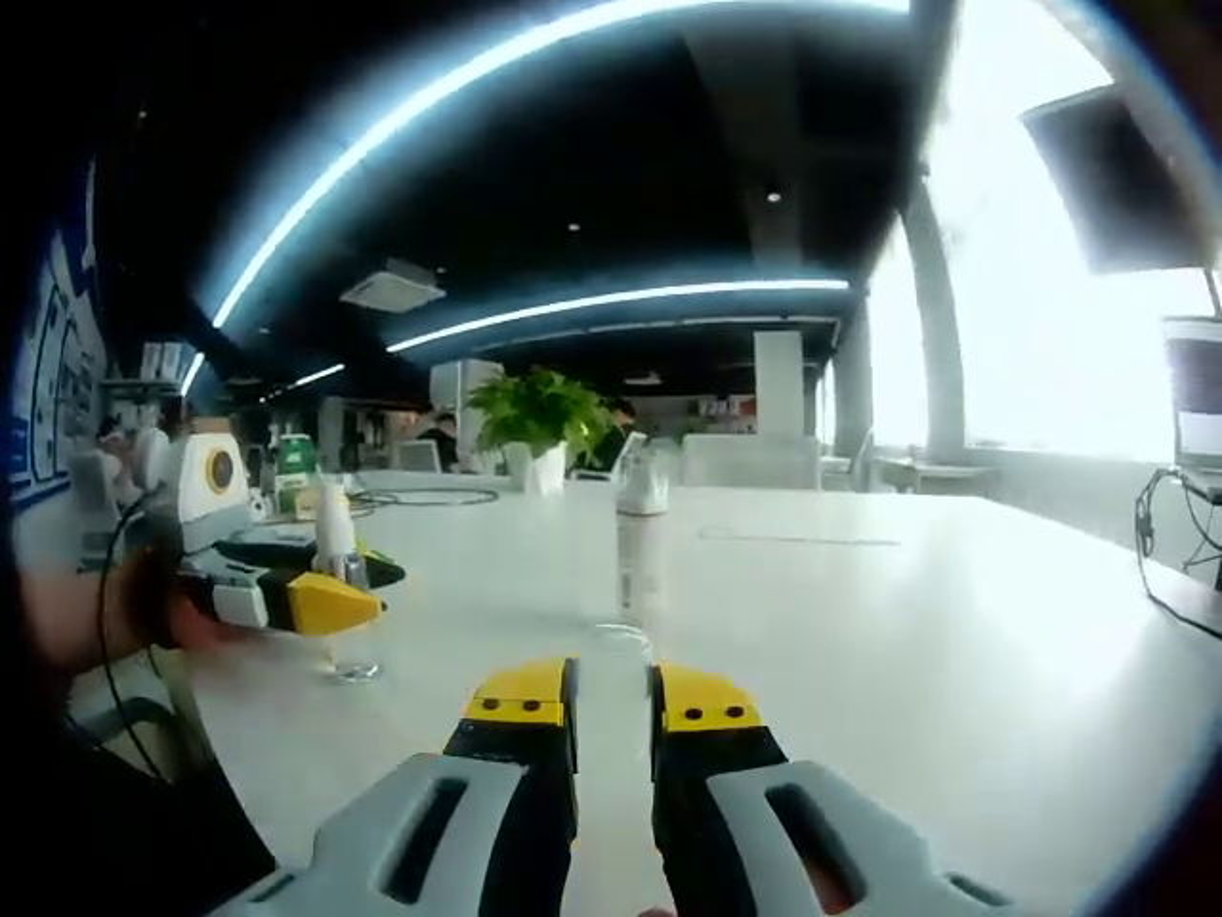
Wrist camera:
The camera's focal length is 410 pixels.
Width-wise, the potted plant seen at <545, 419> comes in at 0.24 meters.
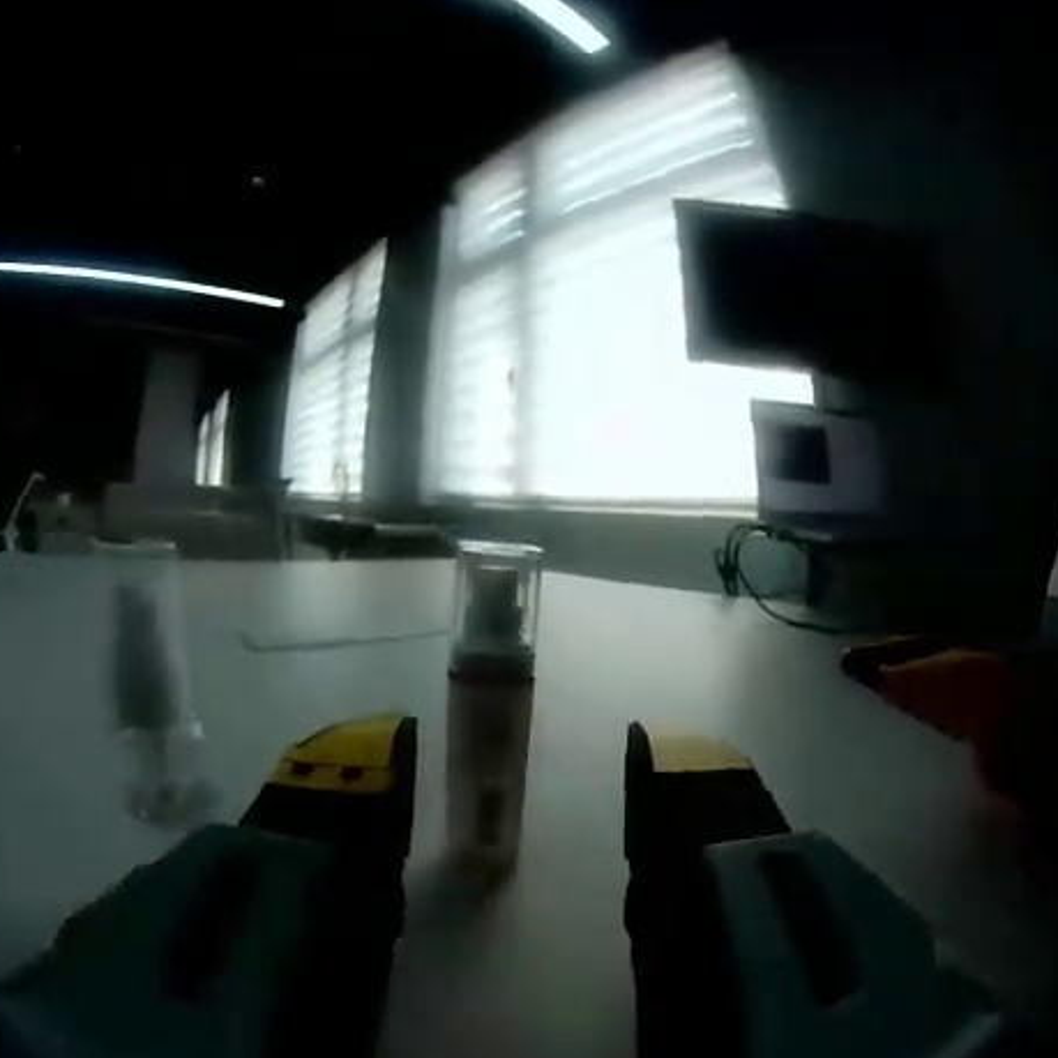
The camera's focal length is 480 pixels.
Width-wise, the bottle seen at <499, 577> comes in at 0.03 meters.
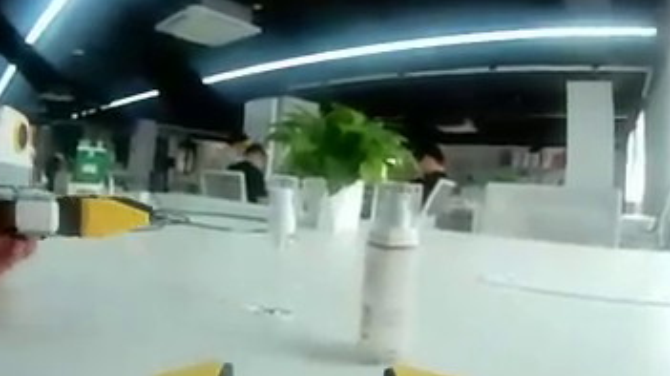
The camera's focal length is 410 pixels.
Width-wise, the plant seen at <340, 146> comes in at 0.20 meters.
